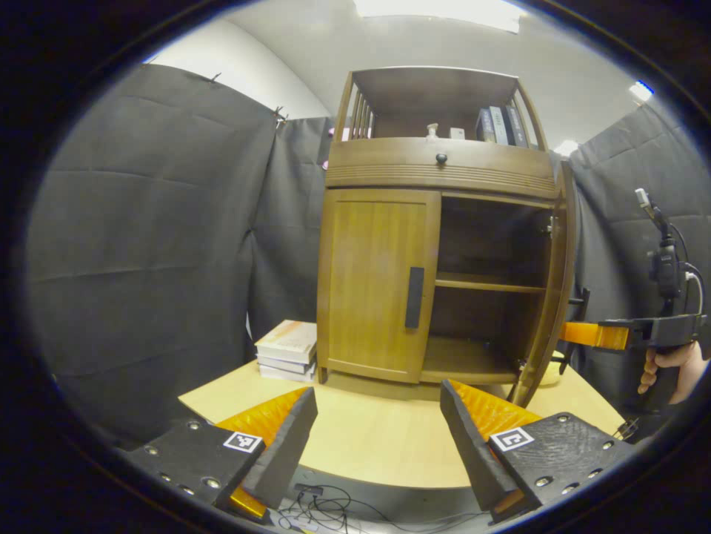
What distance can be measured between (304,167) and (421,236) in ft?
3.282

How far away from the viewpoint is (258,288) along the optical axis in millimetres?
1185

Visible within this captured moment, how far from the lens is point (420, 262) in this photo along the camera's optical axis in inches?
21.20

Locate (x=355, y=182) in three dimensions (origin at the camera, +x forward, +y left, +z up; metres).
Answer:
(0.567, 0.004, 0.245)

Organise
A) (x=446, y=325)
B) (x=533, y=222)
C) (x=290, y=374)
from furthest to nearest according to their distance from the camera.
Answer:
1. (x=446, y=325)
2. (x=290, y=374)
3. (x=533, y=222)

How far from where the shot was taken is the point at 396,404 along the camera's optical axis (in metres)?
0.578

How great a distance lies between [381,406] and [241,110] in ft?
5.642

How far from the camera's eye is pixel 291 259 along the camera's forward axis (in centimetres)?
119.1

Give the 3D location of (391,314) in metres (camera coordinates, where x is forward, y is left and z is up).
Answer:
(0.573, -0.088, -0.134)

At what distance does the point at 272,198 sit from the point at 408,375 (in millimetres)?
1160

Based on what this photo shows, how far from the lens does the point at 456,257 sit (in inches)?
32.78

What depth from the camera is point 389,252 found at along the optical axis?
1.835ft

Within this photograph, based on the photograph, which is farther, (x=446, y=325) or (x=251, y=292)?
(x=251, y=292)

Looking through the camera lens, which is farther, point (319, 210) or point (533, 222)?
point (319, 210)

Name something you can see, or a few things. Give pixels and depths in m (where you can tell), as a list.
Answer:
- dark shelves (487, 283)
- pale wooden counter (376, 437): 0.427 m
- brown double-door shoe cabinet (439, 167): 0.503 m

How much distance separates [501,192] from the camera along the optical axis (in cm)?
46.0

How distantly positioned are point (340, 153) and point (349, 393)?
79.6 centimetres

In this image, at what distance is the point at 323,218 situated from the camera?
59.9 centimetres
